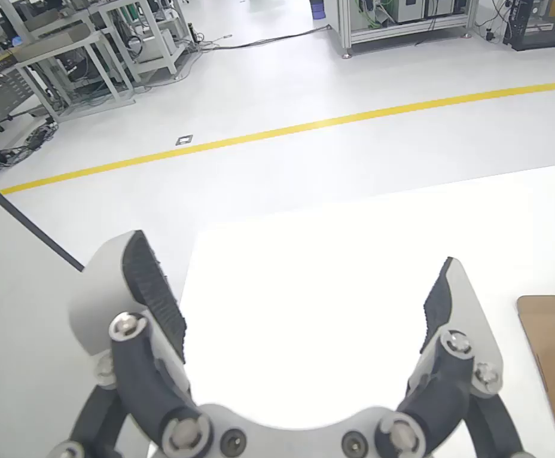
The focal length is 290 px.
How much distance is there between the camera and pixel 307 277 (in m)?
0.380

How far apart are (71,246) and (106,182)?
585mm

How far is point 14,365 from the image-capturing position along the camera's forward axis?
393mm

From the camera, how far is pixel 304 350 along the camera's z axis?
31.3 cm

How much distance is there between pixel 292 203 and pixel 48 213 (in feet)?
5.818

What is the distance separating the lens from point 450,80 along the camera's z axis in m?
2.004

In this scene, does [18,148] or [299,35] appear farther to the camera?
[299,35]

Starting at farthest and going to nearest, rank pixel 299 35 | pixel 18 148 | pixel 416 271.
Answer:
pixel 299 35
pixel 18 148
pixel 416 271

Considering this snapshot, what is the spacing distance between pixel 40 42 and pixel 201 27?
2.752 metres

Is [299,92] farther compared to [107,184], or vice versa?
[299,92]

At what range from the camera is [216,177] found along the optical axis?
6.038 feet

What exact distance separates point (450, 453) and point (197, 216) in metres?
1.562

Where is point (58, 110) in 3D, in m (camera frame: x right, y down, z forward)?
(-2.574, -1.386, 3.413)

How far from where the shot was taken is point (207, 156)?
2.024m

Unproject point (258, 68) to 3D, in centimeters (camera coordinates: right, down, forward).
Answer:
(-19.6, -162.0, 294.6)

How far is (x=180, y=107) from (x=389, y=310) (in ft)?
9.390

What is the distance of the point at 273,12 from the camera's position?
14.552 ft

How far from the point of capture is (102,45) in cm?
302.4

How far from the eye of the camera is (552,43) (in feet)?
6.738

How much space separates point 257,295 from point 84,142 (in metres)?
3.062

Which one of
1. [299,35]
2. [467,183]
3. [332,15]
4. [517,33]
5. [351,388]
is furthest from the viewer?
[299,35]

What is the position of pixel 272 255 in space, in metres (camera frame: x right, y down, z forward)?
(-0.007, 0.039, 0.419)

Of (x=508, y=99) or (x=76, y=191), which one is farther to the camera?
(x=76, y=191)
